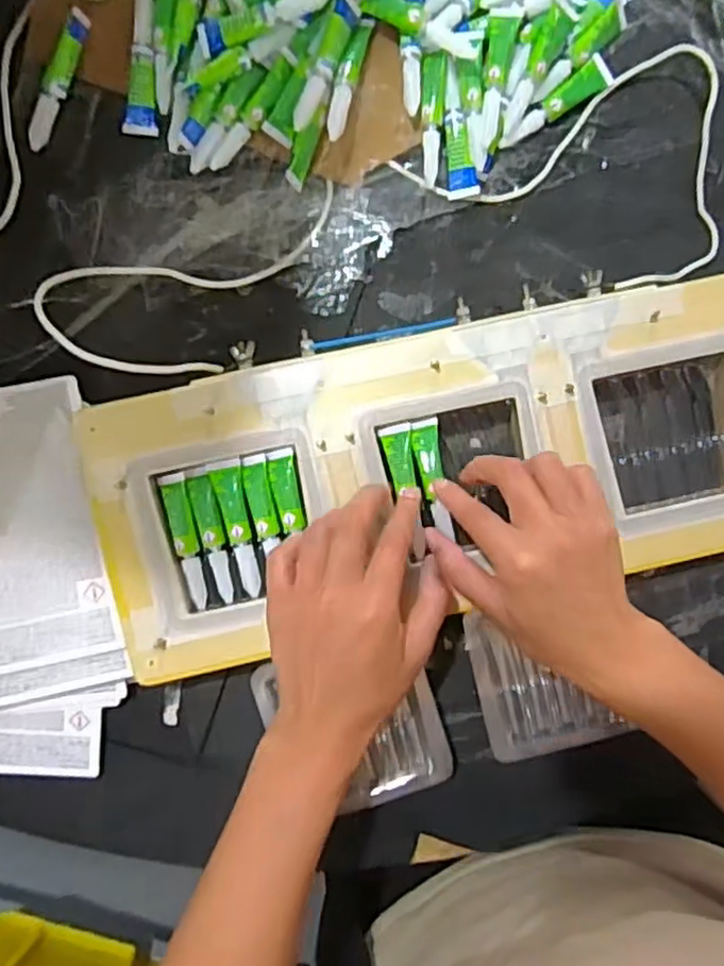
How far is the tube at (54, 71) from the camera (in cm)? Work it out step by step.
Opposite edges: (81, 10), (33, 152)
Actual span ≈ 9.0 cm
Span in pixels = sqrt((81 - 33)^2 + (152 - 10)^2) = 150 px
Focal length ≈ 720 px
Distance = focal length * actual span / span in pixels = 720 * 9.0 / 150 = 43.2 cm
